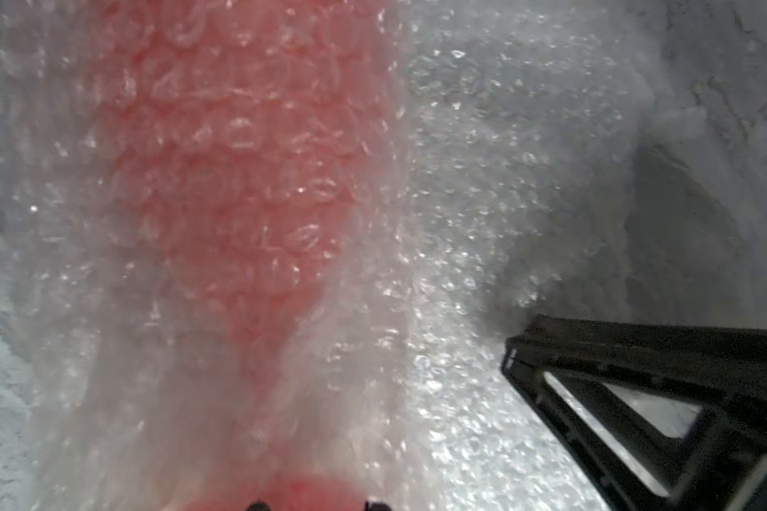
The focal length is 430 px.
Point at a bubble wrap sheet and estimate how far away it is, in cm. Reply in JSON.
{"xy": [524, 498], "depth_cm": 18.7}
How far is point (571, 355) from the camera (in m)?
0.150
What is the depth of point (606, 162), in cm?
18.8
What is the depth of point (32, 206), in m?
0.148
